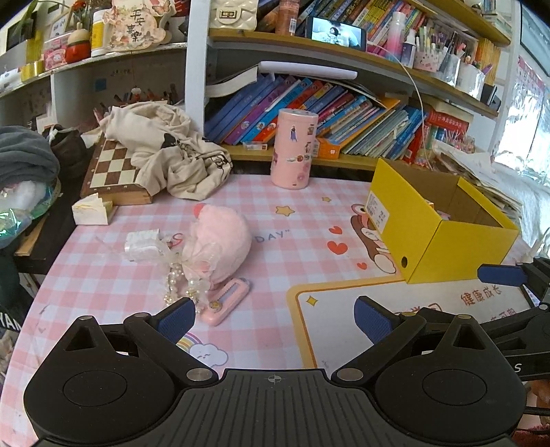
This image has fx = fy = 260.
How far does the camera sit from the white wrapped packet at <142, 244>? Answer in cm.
~32 cm
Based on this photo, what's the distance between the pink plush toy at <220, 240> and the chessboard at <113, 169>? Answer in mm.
~306 mm
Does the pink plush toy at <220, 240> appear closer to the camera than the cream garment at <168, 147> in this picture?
yes
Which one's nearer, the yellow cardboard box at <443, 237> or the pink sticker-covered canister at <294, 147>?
the yellow cardboard box
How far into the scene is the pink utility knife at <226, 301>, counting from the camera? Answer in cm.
~28 cm
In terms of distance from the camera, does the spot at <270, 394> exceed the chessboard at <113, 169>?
no
